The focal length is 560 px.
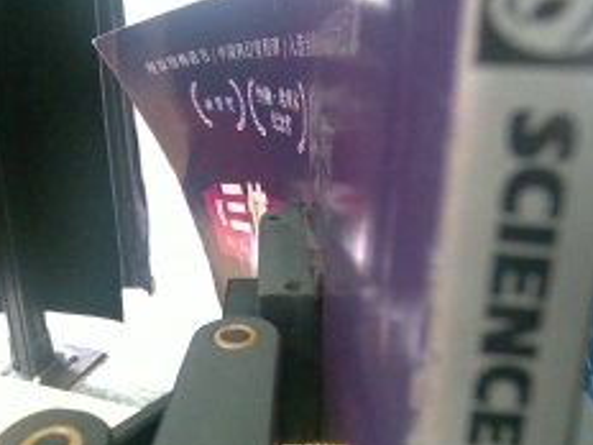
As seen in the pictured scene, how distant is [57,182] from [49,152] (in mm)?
85

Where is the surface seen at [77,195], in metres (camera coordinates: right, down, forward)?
(-0.596, -0.074, 1.498)

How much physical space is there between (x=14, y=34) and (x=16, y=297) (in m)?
0.711

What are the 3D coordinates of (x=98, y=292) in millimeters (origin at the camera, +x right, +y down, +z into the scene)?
(-570, 202, 1585)

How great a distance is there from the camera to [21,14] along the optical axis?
1354 millimetres

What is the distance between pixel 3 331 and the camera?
162.5 cm

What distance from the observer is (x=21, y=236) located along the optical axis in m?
1.513

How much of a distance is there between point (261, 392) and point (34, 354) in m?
1.747

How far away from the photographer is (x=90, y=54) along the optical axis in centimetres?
137.0

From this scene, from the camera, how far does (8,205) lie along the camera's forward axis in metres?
1.462

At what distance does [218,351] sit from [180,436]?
1.6 centimetres

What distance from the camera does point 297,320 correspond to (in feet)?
0.280

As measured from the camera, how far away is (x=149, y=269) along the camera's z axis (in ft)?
6.743

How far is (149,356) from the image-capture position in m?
1.720

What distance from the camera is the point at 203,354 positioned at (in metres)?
0.071

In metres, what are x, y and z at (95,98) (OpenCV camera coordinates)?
(-0.516, -0.319, 1.408)

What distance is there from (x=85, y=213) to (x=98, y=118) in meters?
0.268
